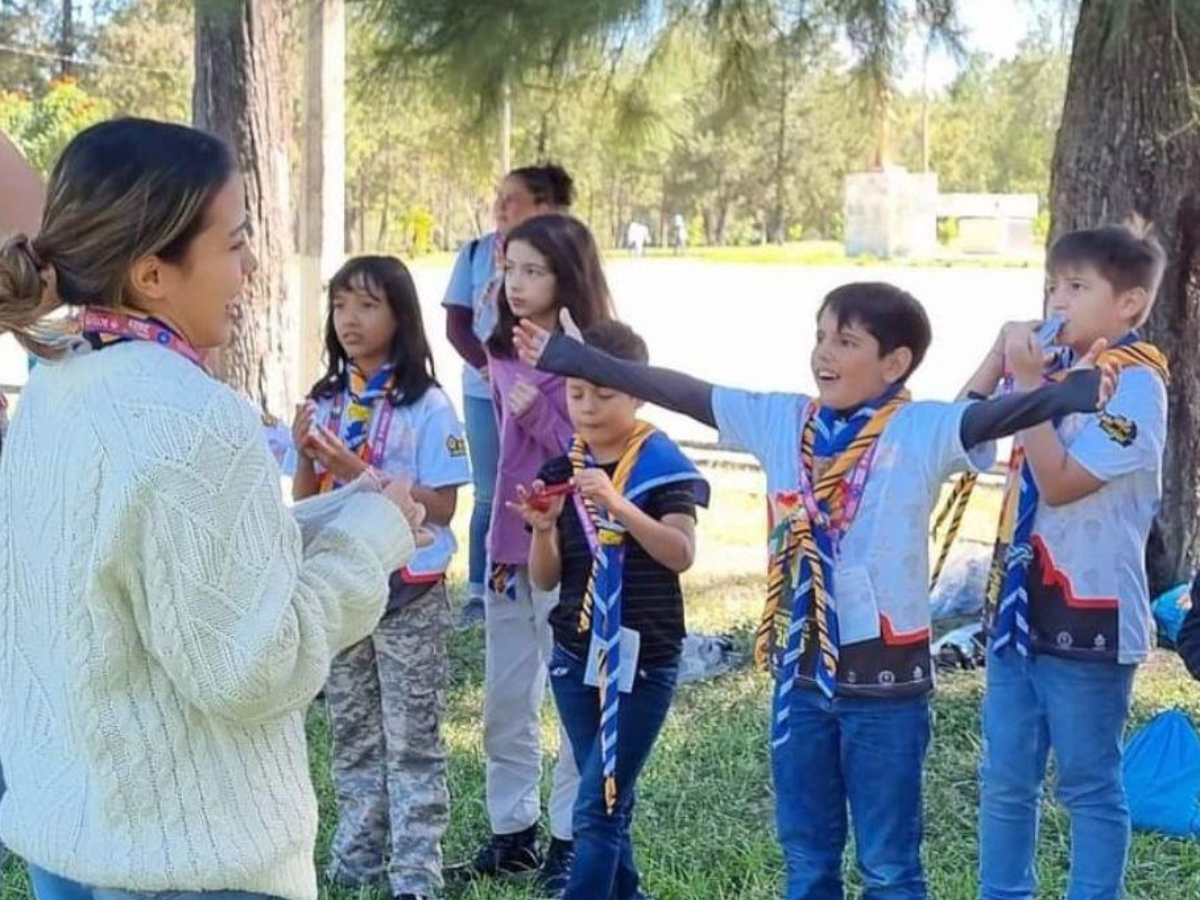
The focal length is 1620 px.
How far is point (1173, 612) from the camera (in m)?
5.648
